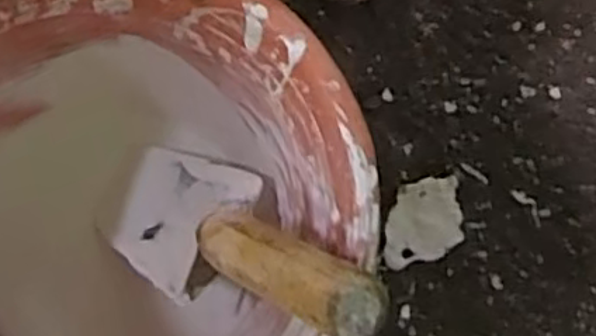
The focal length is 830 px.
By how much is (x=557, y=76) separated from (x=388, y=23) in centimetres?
13.3

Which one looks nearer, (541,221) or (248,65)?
(248,65)

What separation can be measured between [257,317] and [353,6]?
9.78 inches

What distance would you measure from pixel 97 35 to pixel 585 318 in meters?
0.388

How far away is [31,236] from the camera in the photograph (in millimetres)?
557

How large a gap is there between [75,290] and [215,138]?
145mm

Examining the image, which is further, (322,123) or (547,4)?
(547,4)

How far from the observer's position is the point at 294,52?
1.382ft

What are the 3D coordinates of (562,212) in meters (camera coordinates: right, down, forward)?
(0.190, 0.032, 0.605)

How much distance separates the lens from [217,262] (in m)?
0.429

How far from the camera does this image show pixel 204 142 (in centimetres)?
60.2

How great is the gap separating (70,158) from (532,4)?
0.362 meters

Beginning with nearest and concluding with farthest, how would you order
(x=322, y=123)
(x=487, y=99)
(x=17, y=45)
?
(x=322, y=123)
(x=17, y=45)
(x=487, y=99)

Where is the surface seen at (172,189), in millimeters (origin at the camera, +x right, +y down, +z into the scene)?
(-84, 14, 555)

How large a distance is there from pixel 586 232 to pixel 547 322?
0.233ft

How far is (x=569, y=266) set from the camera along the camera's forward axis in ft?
1.974

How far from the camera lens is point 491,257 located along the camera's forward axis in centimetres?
59.9

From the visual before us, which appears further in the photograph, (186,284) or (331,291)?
(186,284)

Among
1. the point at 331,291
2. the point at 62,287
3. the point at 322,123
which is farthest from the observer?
the point at 62,287

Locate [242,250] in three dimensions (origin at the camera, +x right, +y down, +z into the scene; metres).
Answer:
(-0.028, 0.041, 0.411)

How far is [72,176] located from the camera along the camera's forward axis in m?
0.580

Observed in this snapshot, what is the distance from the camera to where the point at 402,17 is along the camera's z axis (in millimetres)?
632

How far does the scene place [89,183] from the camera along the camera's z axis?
23.11 inches
